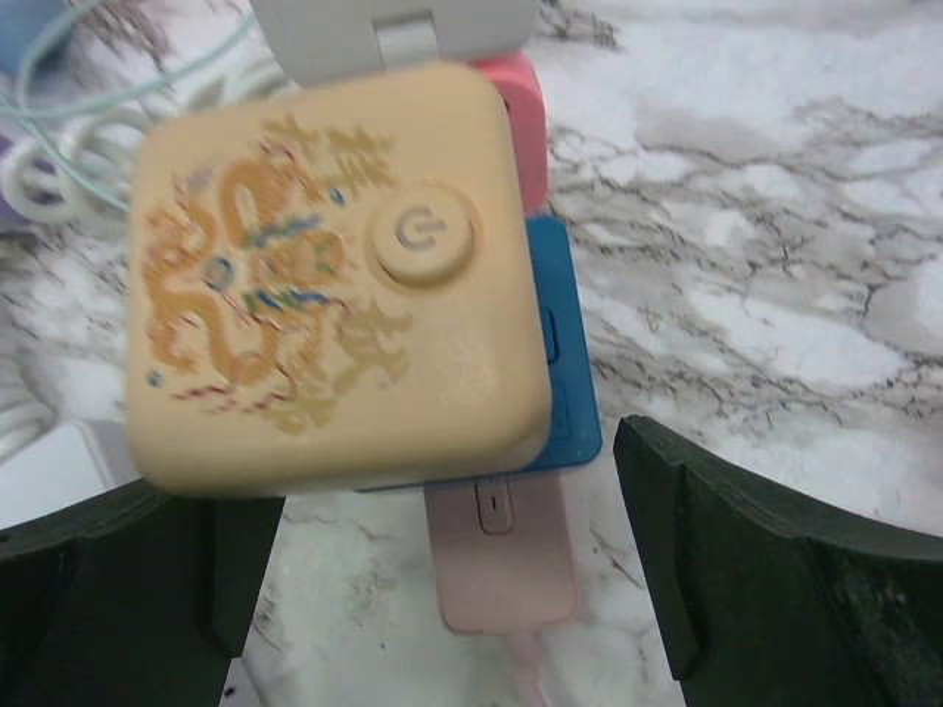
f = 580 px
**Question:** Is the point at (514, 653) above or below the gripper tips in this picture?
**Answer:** below

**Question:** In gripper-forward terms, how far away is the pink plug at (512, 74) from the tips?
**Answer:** approx. 69 mm

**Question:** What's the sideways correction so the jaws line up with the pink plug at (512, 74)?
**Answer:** right: 16 mm

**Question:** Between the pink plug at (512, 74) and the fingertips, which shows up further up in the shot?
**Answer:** the pink plug at (512, 74)

